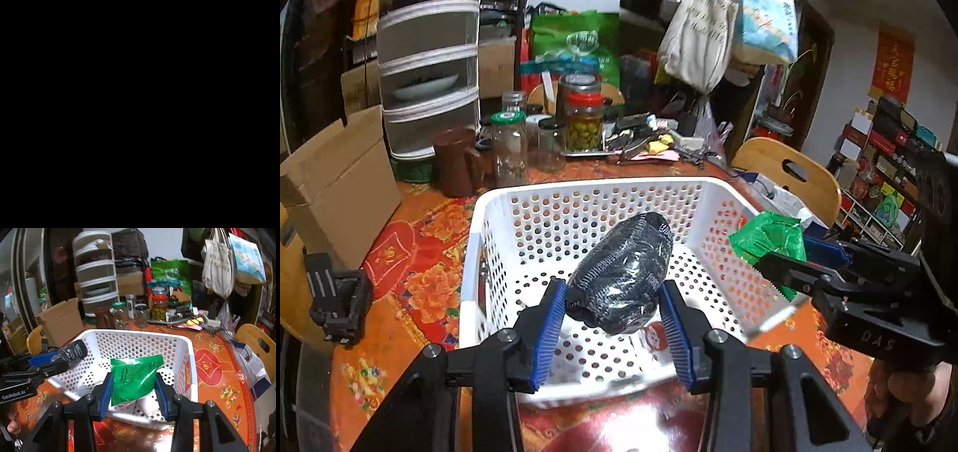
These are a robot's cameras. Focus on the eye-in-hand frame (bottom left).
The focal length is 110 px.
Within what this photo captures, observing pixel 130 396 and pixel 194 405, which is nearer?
pixel 194 405

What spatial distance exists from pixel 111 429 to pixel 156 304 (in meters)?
0.56

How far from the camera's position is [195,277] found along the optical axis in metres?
0.93

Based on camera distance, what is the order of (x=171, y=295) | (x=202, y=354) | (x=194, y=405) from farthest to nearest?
(x=171, y=295), (x=202, y=354), (x=194, y=405)

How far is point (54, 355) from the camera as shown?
150 millimetres

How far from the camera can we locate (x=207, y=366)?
0.33 metres

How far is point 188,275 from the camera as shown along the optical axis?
0.87m

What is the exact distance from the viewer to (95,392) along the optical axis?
3.18 inches

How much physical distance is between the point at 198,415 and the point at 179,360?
225 millimetres

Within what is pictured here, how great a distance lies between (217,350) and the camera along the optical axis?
0.39m

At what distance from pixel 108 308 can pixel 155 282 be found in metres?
0.61

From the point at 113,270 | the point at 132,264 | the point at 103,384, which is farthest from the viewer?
the point at 132,264

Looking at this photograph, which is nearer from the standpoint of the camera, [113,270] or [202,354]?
[202,354]

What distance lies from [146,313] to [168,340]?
31.3cm

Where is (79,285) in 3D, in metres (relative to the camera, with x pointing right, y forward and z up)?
(-0.338, 0.541, 0.325)

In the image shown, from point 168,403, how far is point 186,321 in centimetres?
53.3

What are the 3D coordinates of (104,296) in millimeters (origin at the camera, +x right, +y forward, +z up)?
(-183, 575, 241)

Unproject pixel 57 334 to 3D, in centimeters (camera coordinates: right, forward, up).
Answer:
(-39.2, 44.9, 3.1)

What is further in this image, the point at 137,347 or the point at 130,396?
the point at 137,347

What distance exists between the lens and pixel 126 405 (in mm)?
233

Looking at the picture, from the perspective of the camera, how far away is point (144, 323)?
574 mm

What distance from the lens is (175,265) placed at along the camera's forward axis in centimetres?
80.7

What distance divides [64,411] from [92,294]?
0.66 meters
